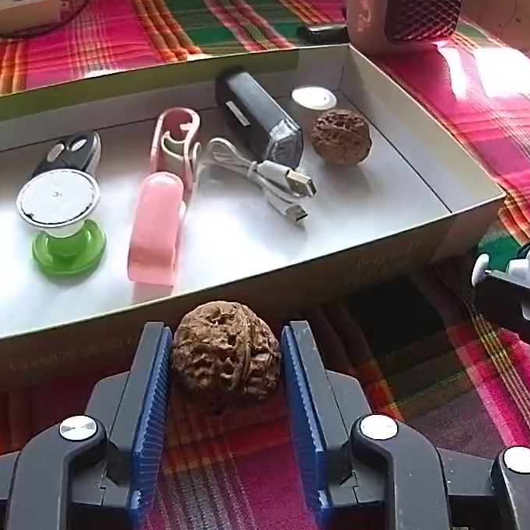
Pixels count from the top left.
Input: narrower than 0.85 centimetres, the pink clip? Answer in JSON.
Output: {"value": false}
Input: Is the power strip farther from the camera than the key fob, or is it the other way around? Answer in JSON.
Output: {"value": "power strip"}
Input: I'd like the distance from the camera to the pink clip. Use centimeters. Answer in JSON.
Output: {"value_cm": 19.7}
